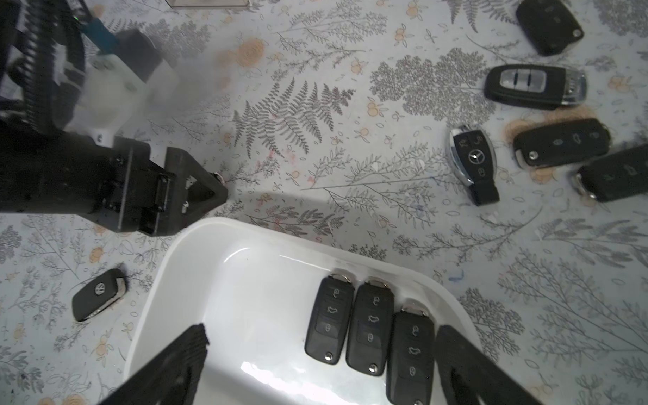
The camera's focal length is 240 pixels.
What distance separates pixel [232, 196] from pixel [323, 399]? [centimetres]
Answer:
21.2 cm
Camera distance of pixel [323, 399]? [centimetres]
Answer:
20.6 cm
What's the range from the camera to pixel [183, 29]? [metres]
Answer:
0.371 m
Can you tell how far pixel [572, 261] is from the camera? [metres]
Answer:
0.197 m
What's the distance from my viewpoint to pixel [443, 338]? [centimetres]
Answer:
9.1 cm
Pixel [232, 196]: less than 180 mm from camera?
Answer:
No
